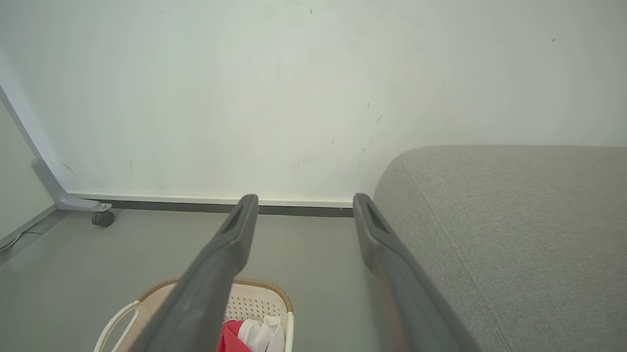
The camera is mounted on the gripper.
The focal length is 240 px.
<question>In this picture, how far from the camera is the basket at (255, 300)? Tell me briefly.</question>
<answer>The basket at (255, 300) sits 47.7 centimetres from the camera.</answer>
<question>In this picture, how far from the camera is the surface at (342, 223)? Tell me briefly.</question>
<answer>The surface at (342, 223) sits 78.7 centimetres from the camera.</answer>
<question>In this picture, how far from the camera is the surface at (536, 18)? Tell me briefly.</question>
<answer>The surface at (536, 18) sits 47.4 centimetres from the camera.</answer>
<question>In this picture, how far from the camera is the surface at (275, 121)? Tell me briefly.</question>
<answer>The surface at (275, 121) sits 64.8 centimetres from the camera.</answer>
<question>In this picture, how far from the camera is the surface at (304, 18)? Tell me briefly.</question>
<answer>The surface at (304, 18) sits 51.7 centimetres from the camera.</answer>
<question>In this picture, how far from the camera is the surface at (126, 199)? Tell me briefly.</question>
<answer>The surface at (126, 199) sits 82.8 centimetres from the camera.</answer>
